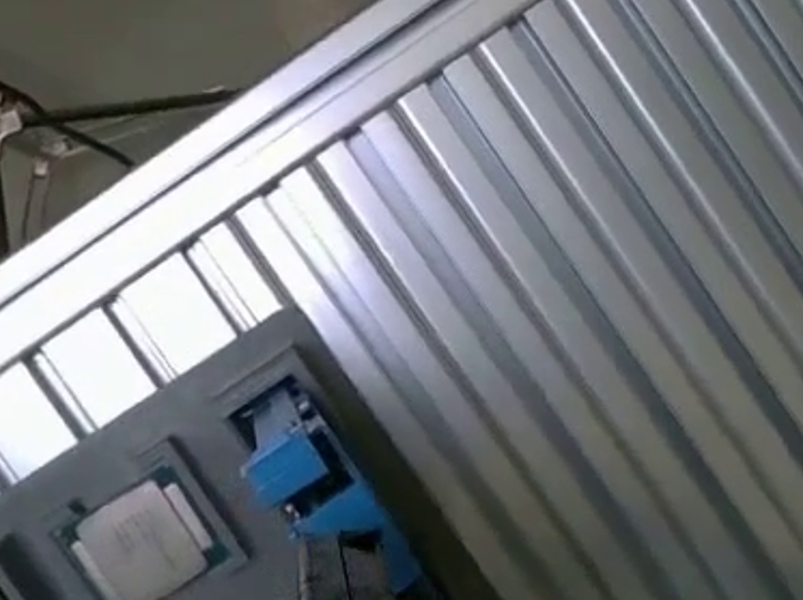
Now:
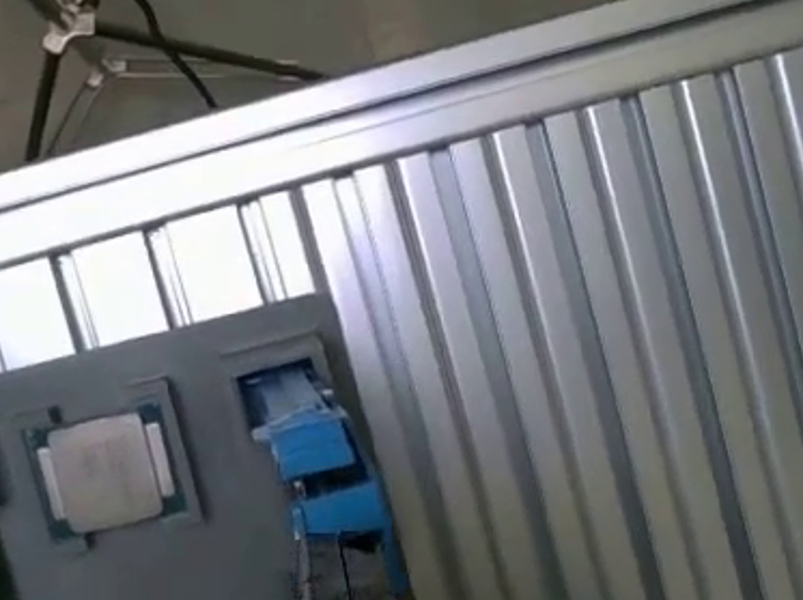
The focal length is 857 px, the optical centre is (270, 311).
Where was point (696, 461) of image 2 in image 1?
[704, 344]
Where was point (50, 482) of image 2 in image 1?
[93, 572]
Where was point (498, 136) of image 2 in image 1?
[404, 102]
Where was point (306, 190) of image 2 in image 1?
[241, 214]
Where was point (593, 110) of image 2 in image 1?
[485, 46]
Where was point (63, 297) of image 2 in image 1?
[49, 393]
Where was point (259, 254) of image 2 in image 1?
[218, 290]
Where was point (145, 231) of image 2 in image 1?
[104, 305]
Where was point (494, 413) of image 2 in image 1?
[492, 365]
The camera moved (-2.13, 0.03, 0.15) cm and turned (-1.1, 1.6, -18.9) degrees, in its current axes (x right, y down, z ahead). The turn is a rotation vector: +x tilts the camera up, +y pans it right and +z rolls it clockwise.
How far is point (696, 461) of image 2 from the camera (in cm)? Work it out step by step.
Same point in image 1: (704, 344)
Lens distortion: small
With the camera's turn undone = (704, 344) rotated by (1.1, -1.6, 18.9) degrees = (643, 460)
Parallax in x = 643 - 696 = -53 px
Pixels from centre = 643 - 270 = 373 px
Depth = (focal length × move right - pixels from centre × move ahead) / parallax = (857 × (-2.13) - 373 × 0.15) / (-53) = (-1825.41 - 55.95) / (-53) = -1881.36 / (-53) = 35.5 cm
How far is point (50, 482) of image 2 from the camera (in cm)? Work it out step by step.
Same point in image 1: (93, 572)
Lens distortion: small
With the camera's turn undone = (93, 572) rotated by (1.1, -1.6, 18.9) degrees = (-3, 481)
Parallax in x = -3 - 50 = -53 px
Pixels from centre = -3 - 270 = -273 px
Depth = (focal length × move right - pixels from centre × move ahead) / parallax = (857 × (-2.13) - (-273) × 0.15) / (-53) = (-1825.41 - (-40.95)) / (-53) = -1784.46 / (-53) = 33.7 cm
